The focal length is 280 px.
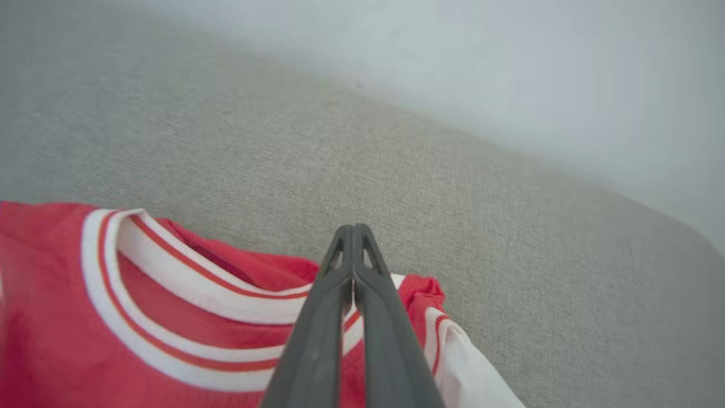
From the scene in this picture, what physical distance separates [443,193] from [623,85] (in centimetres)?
29.8

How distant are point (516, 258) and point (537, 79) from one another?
26.6 centimetres

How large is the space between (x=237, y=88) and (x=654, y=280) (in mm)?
399

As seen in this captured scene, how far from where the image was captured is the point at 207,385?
4.21 inches

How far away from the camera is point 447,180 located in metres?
0.23

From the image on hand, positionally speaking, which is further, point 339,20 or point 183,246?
point 339,20

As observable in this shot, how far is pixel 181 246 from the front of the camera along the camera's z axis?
0.459ft

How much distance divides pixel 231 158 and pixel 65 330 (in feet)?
0.43

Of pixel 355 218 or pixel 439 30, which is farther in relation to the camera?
pixel 439 30

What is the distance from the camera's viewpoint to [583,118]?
363 mm

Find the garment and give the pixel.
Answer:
[57,317]

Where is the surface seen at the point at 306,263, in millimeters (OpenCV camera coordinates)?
(-34, 22, 163)

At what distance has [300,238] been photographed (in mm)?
181

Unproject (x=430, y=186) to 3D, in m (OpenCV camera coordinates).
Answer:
(0.055, -0.032, 0.226)

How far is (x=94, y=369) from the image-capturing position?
0.341 feet

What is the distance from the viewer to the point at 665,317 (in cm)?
21.8

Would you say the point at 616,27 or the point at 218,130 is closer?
the point at 218,130

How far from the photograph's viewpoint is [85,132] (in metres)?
0.18
